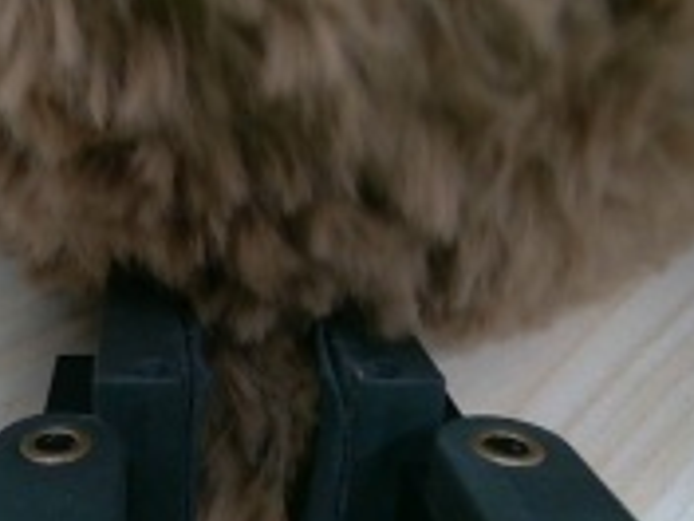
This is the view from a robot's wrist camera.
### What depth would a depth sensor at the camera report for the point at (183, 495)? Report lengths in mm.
75

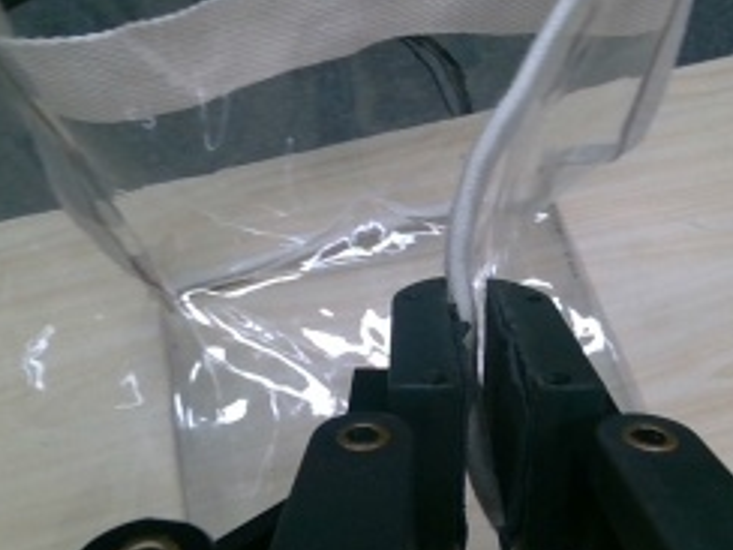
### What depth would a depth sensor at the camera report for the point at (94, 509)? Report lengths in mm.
277

